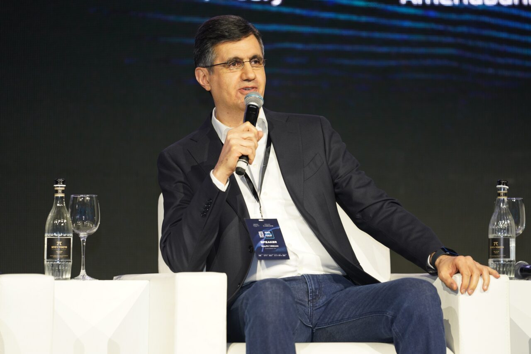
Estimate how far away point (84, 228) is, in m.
7.780
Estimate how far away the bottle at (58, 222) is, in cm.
776.0
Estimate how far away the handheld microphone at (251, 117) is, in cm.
774.0
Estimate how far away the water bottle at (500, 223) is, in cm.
792.0
